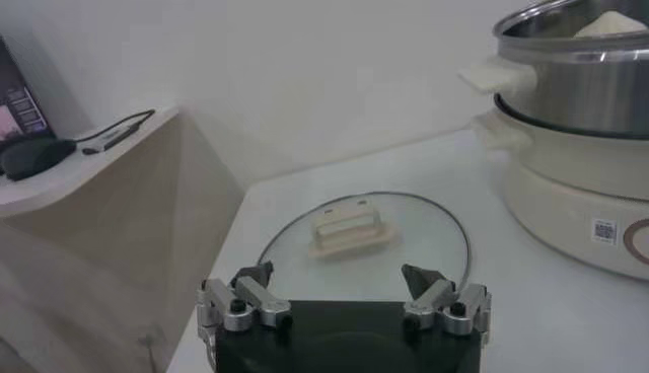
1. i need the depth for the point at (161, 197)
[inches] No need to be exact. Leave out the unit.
30
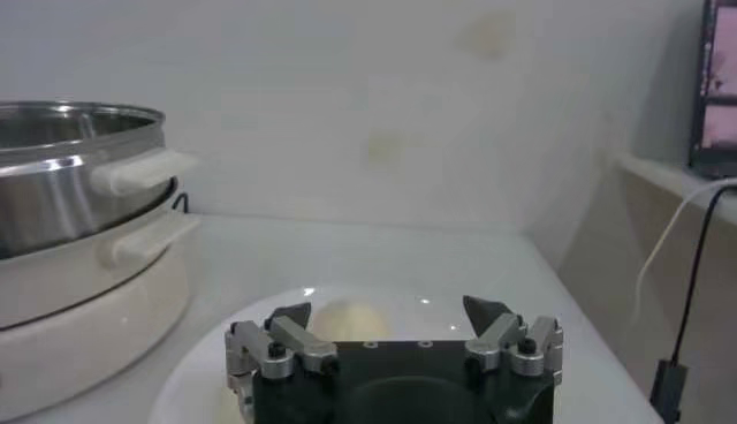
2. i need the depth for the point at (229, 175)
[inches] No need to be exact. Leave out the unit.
27
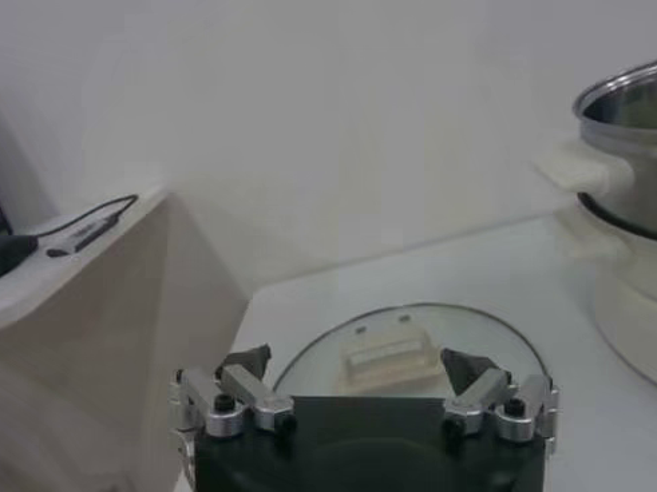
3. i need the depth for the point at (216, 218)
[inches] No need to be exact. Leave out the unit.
28
